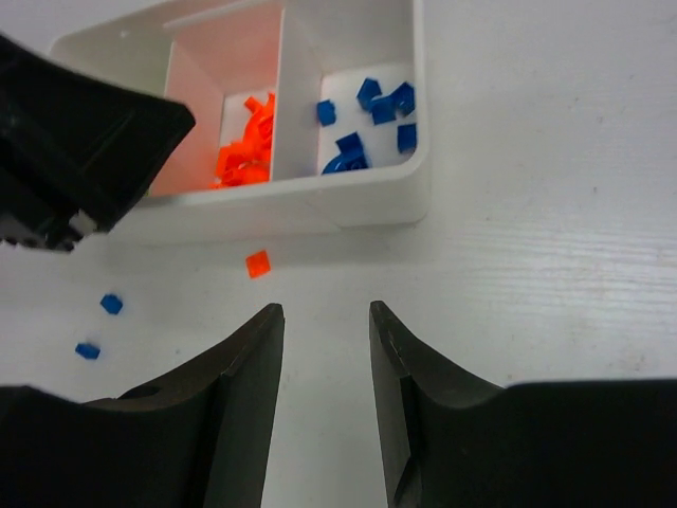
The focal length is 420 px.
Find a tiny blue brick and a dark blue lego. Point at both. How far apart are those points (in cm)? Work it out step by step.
Tiny blue brick: at (111, 302), depth ≈ 33.4 cm
Dark blue lego: at (370, 89), depth ≈ 28.2 cm
Difference across the image ≈ 25.4 cm
Depth difference = 33.4 − 28.2 = 5.2 cm
Straight-line distance = √(difference across the image² + depth difference²) = √(25.4² + 5.2²) = 25.9 cm
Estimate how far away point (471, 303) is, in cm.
24.6
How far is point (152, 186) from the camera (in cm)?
26.0
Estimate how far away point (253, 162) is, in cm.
30.7
